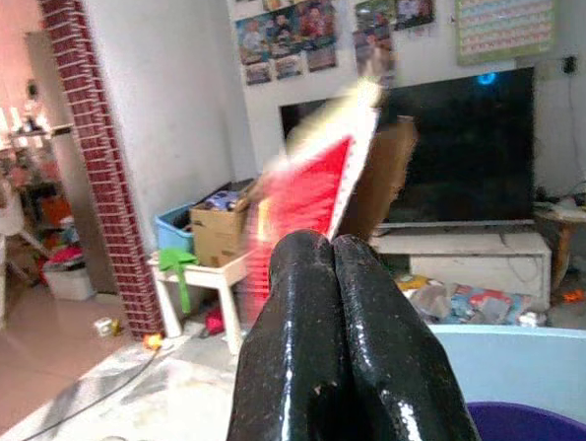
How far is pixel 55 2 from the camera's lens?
148.1cm

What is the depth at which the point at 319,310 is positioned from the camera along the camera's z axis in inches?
2.54

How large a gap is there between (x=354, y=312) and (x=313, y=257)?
1.7 cm

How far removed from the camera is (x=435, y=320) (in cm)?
132.4

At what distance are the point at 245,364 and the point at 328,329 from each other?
14 mm

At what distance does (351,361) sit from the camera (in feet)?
0.20

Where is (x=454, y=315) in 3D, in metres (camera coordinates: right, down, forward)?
(0.563, 0.329, 1.388)

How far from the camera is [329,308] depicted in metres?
0.07

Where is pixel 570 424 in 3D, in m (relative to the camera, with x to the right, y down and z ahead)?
(0.325, 0.239, 0.467)

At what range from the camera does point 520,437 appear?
501mm

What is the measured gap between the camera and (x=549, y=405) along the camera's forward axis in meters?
0.57

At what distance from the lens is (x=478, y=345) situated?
0.58m

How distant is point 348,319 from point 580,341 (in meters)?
0.63

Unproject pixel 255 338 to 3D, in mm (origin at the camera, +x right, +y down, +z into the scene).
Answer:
(-6, 19, 64)

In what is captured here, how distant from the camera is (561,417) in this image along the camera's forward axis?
476 mm
